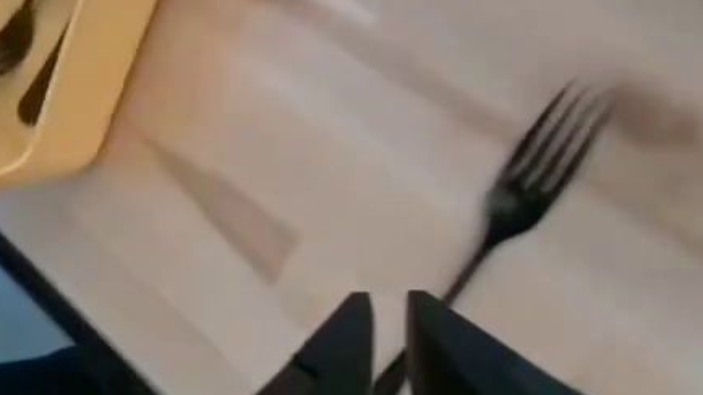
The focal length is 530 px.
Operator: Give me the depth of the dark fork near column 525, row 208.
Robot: It's roughly 20.5 cm from the lens.
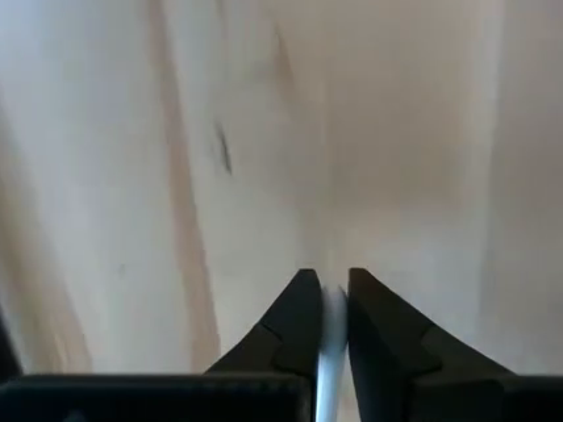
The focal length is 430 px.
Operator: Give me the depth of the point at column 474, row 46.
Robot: It's roughly 9.8 cm from the lens.
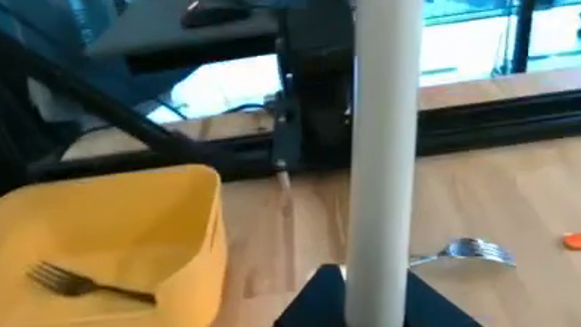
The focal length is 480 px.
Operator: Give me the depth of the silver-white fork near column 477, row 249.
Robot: It's roughly 37.6 cm from the lens.
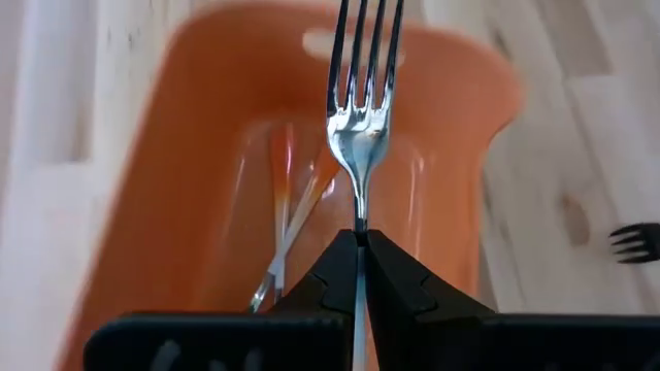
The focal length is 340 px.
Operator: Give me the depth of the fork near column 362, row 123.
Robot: It's roughly 10.4 cm from the lens.
